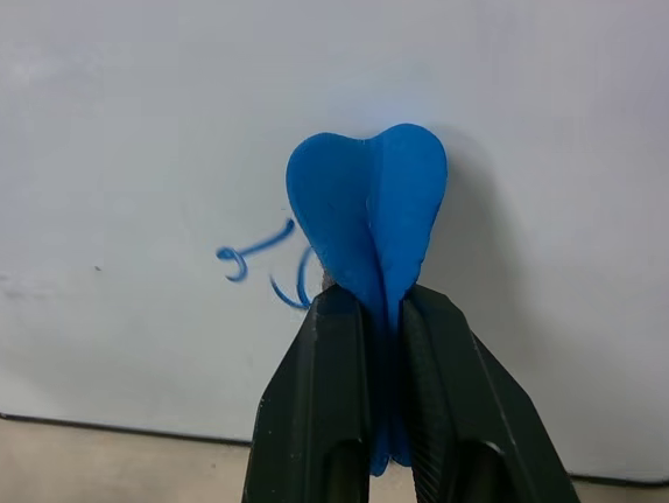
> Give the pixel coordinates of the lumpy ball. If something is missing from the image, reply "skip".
skip
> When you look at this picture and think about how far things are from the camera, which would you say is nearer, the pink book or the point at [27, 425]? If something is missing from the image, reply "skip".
skip
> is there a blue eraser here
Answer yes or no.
Yes.
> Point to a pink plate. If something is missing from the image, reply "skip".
skip
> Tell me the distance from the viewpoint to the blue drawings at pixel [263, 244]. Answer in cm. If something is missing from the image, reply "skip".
The camera is 12.7 cm from the blue drawings at pixel [263, 244].
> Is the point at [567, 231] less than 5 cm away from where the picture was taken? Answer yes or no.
No.
